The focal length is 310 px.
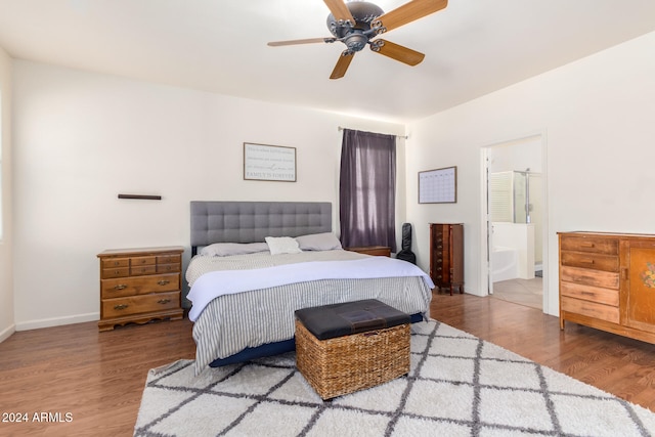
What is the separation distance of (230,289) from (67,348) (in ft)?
6.14

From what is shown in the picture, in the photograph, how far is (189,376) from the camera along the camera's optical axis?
2.29 meters

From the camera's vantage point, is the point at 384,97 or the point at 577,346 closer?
the point at 577,346

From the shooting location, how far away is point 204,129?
4.12 m

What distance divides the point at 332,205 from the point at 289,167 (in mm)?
906

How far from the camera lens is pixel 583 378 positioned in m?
2.22

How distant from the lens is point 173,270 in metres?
3.55

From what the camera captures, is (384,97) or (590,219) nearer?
(590,219)

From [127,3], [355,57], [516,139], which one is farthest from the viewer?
[516,139]

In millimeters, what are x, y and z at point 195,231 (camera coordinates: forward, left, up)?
(3988, 1670, -169)

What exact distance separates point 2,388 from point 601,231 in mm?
5215

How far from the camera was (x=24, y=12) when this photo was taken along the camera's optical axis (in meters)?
2.49

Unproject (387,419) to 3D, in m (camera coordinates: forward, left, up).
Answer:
(1.79, -0.34, -1.14)

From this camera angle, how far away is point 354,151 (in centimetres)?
514

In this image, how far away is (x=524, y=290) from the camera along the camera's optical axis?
4766 mm

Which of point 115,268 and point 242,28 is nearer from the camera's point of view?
point 242,28

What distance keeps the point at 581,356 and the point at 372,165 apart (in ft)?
12.0

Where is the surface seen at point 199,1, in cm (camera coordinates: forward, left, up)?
(233, 95, 161)

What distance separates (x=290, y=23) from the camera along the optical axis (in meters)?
2.59

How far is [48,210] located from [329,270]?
316cm

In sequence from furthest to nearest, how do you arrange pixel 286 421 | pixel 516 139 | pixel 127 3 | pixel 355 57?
pixel 516 139, pixel 355 57, pixel 127 3, pixel 286 421

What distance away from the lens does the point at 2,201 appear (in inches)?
121

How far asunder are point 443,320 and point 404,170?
308 centimetres
